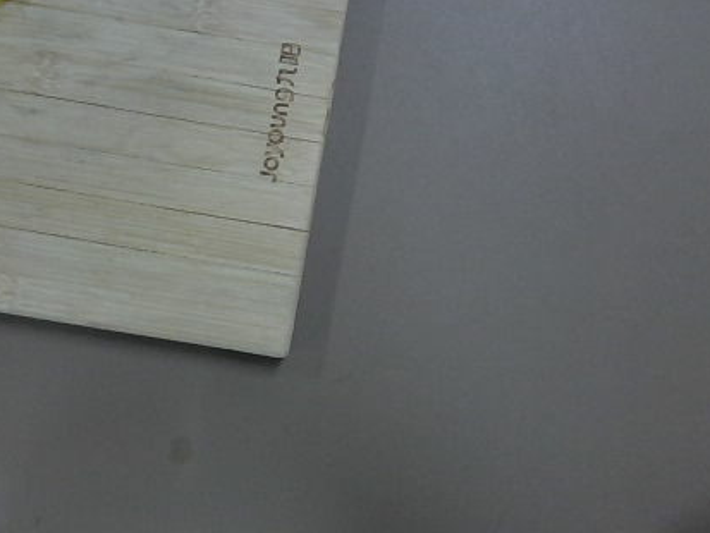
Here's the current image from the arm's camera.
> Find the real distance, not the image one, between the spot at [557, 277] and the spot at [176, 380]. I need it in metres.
0.203
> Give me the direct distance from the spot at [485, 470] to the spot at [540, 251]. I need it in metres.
0.115
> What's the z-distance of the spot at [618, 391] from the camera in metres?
0.416
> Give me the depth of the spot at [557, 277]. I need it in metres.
0.415
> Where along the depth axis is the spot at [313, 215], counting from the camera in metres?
0.410
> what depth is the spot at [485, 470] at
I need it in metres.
0.413
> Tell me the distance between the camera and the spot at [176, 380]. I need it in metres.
0.406
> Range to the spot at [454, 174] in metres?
0.413
